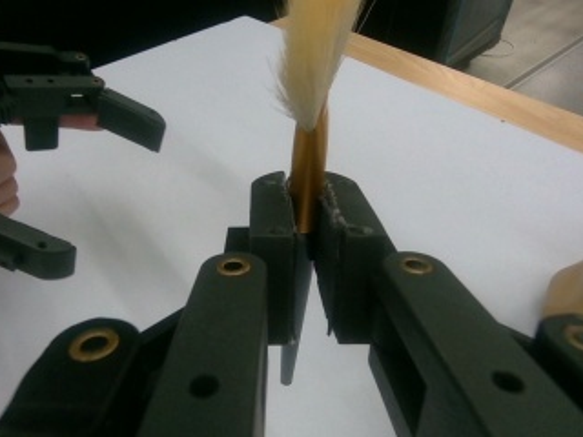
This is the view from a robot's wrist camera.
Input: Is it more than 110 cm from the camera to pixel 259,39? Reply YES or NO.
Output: NO
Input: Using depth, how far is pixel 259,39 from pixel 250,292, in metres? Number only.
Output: 0.530
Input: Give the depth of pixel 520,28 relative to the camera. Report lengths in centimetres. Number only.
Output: 225.2
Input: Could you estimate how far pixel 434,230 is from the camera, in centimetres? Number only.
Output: 29.5
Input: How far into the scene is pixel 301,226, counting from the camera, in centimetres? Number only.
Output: 10.5
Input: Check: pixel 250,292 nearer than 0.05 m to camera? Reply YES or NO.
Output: NO
